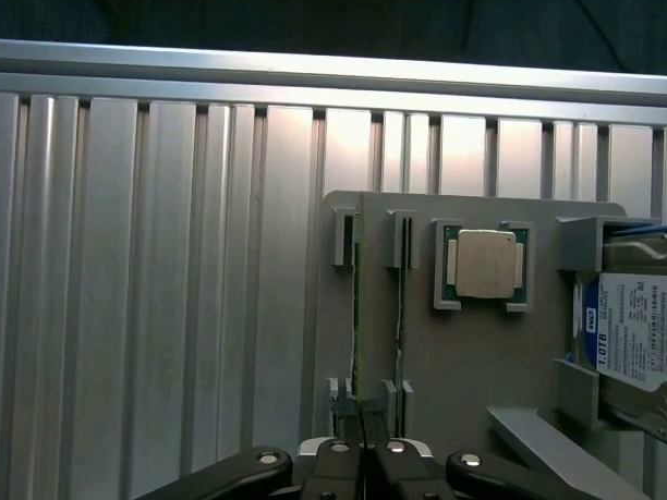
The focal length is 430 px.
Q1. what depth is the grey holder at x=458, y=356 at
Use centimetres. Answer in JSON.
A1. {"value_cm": 28.2}

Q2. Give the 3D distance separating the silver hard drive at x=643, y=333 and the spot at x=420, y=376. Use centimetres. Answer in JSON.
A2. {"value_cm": 12.7}

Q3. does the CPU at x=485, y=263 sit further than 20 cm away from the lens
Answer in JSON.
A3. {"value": true}

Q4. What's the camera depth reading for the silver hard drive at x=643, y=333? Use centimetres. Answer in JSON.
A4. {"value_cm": 21.7}

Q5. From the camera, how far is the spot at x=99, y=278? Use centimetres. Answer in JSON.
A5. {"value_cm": 28.6}

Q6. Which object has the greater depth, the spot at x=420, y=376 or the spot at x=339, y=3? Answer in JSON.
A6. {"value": "spot at x=339, y=3"}

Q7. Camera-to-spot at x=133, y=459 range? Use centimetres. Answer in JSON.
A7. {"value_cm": 28.2}

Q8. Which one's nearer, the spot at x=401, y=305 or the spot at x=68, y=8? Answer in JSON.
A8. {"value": "spot at x=401, y=305"}

